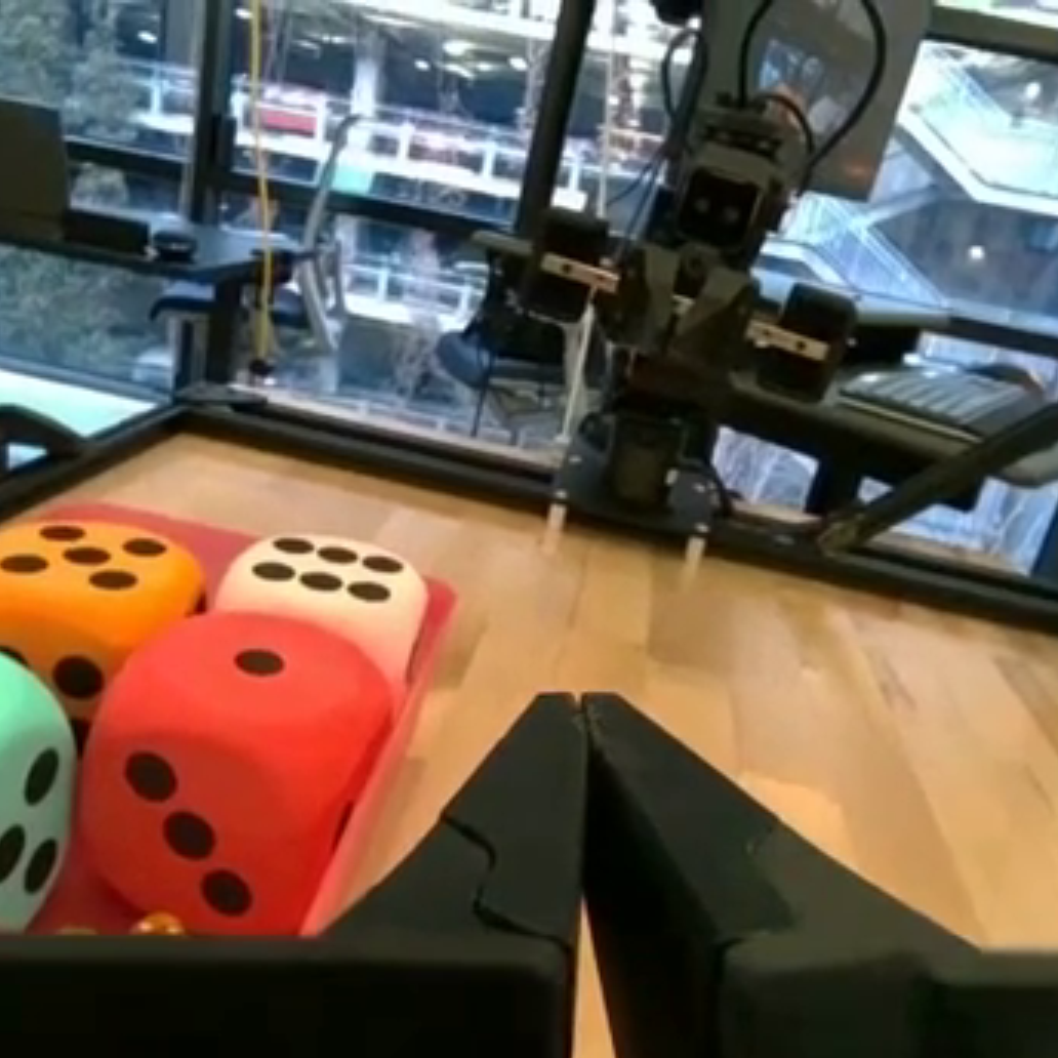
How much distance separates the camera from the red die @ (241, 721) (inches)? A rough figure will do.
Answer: 10 in
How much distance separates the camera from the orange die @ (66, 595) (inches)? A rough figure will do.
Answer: 12 in
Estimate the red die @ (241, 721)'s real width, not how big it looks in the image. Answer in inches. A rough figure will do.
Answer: 3 in
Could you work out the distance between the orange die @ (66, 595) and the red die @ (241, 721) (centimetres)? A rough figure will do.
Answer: 8 cm
